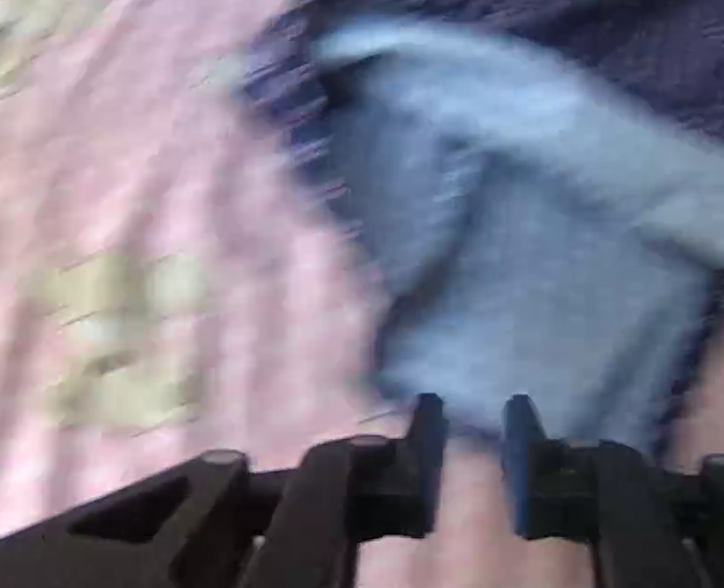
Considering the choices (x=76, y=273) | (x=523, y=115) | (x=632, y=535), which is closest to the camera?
(x=632, y=535)

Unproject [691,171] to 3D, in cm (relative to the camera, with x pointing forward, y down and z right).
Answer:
(28.8, -5.9, 15.9)

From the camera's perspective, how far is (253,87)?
0.240m

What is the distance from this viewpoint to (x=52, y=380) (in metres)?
0.198

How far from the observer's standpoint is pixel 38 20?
0.226 meters

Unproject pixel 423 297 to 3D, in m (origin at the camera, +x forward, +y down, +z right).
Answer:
(0.239, 0.001, 0.022)

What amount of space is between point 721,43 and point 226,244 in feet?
1.066

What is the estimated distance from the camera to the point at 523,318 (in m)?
0.248

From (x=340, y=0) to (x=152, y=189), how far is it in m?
0.114

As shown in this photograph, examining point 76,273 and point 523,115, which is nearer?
point 76,273

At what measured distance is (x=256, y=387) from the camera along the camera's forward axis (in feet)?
0.708

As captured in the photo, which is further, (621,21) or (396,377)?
(621,21)

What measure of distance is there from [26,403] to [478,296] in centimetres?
16.7

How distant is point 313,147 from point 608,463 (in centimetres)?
17.7

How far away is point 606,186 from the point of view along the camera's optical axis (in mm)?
273

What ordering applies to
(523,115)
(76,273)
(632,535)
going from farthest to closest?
(523,115) > (76,273) > (632,535)

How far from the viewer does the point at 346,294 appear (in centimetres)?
23.1

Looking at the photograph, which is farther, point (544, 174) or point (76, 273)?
point (544, 174)

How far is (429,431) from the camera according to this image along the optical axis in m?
0.115

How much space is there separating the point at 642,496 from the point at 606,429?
0.579ft

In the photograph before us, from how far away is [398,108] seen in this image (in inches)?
10.07

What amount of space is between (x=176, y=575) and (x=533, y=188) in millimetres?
231

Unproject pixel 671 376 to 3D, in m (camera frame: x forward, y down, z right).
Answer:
(0.262, 0.037, 0.133)
